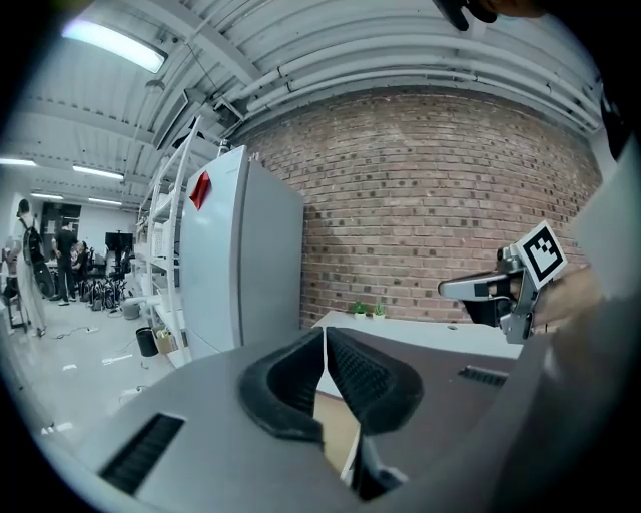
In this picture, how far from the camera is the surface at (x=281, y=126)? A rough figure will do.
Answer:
It's 1.14 m away.
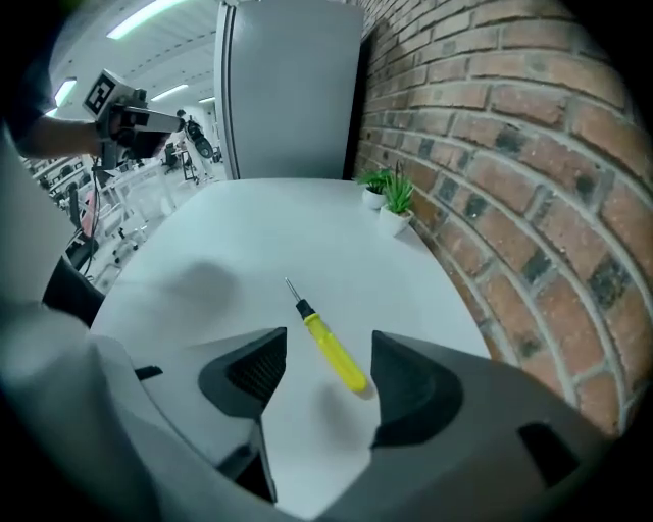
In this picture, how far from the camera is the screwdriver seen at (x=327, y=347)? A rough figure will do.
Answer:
It's 0.13 m away.
